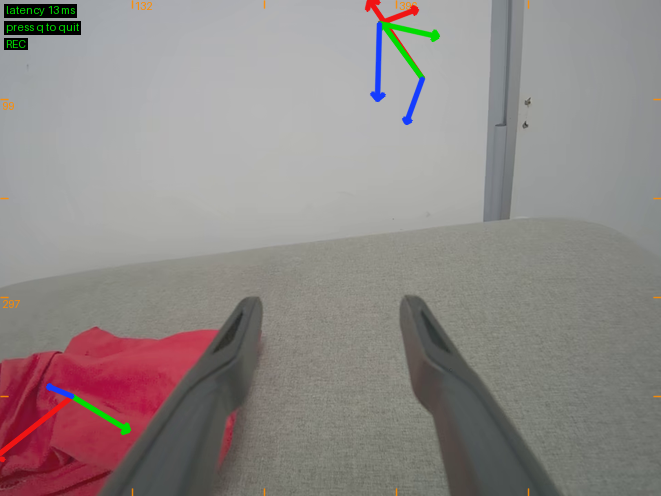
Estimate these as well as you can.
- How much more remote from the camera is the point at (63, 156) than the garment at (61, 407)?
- Around 0.437m
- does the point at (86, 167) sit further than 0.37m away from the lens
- Yes
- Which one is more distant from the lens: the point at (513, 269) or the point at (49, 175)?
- The point at (49, 175)
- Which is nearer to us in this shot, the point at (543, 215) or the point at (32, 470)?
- The point at (32, 470)
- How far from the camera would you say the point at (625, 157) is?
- Around 0.680m
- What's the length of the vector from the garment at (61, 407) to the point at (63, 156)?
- Around 0.631m
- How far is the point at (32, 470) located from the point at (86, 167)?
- Around 0.621m
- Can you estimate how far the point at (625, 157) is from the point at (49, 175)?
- Around 1.167m
